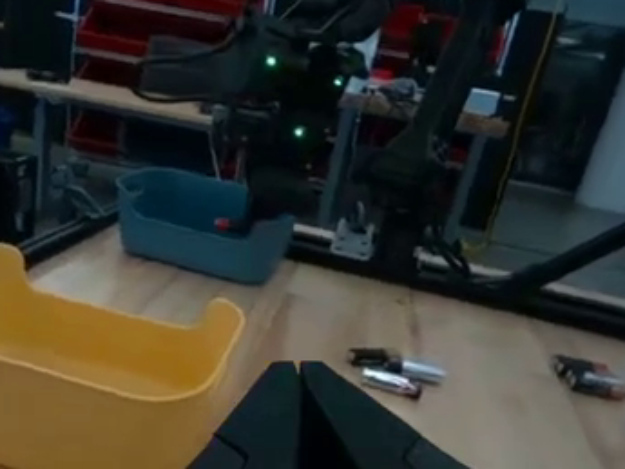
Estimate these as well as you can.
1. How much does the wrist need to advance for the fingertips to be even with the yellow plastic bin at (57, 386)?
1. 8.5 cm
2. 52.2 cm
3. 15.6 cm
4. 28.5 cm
3. 15.6 cm
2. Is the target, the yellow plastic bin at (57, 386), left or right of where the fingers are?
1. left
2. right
1. left
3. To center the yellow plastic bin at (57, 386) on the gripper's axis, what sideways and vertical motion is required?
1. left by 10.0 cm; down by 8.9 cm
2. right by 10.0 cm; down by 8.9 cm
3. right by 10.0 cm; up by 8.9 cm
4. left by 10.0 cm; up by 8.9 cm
1. left by 10.0 cm; down by 8.9 cm
